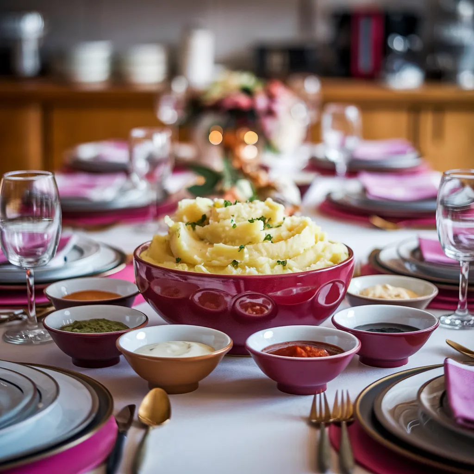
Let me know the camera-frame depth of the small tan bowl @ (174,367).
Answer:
3.7 feet
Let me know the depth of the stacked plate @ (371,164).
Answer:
8.1 feet
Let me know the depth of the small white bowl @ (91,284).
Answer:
4.7 feet
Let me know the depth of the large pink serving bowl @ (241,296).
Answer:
4.0 feet
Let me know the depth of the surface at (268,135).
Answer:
7.6 feet
